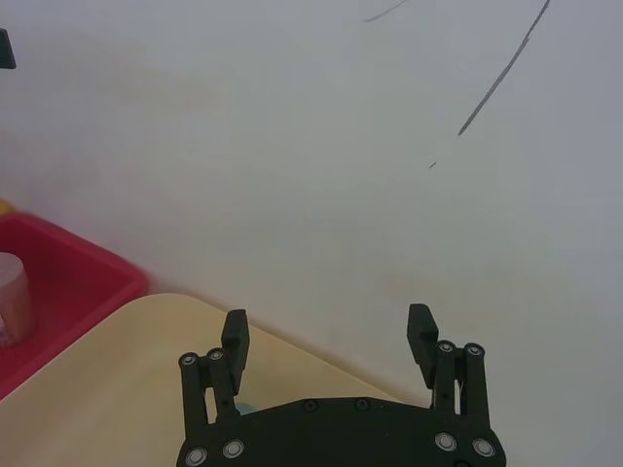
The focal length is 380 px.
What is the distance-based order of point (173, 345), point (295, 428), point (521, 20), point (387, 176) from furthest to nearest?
point (173, 345)
point (387, 176)
point (521, 20)
point (295, 428)

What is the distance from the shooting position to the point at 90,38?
0.962 feet

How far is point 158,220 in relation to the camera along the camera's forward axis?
0.36 metres

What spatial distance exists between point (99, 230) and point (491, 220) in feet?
1.21

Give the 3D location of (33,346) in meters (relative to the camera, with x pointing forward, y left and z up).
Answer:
(0.367, 0.270, -0.110)

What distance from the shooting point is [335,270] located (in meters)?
0.32

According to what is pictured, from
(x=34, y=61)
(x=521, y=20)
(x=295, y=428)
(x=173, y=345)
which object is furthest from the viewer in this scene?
(x=173, y=345)

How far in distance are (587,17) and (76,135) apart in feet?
1.26

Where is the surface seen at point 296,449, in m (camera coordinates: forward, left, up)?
(0.098, 0.004, -0.055)

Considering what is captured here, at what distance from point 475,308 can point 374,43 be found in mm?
199

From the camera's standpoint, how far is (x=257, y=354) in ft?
1.19

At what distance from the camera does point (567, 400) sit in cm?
29.6

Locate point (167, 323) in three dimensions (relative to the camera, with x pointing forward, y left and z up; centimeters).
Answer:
(38.2, 14.4, -9.0)

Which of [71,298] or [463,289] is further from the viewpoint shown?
[71,298]

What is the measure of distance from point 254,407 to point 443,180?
27.9 cm

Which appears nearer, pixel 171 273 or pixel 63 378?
pixel 63 378

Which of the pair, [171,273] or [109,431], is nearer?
[109,431]

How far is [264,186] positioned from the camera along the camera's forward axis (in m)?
0.30

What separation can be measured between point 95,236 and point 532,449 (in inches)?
18.35

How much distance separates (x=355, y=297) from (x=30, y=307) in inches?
12.37

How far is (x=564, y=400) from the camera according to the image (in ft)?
0.97

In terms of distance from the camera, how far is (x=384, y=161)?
0.26 metres

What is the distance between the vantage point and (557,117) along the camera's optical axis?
21.1 cm
